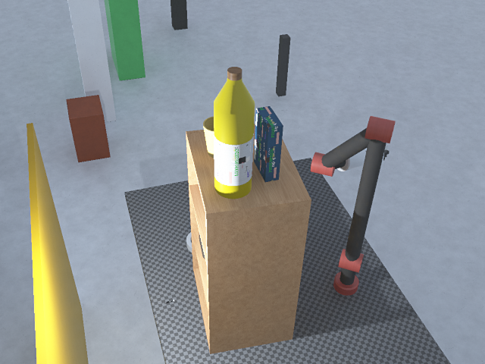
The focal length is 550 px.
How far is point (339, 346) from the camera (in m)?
1.635
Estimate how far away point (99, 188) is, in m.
3.124
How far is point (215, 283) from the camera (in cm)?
140.8
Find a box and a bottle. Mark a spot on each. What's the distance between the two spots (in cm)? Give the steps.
Box: pixel (267, 143), depth ≈ 126.3 cm
Bottle: pixel (233, 137), depth ≈ 117.7 cm
Gap in the image plane ≈ 7.7 cm
Depth gap = 126.3 - 117.7 = 8.6 cm
Total distance = sqrt(gap in the image plane^2 + depth gap^2) = sqrt(7.7^2 + 8.6^2) = 11.5 cm
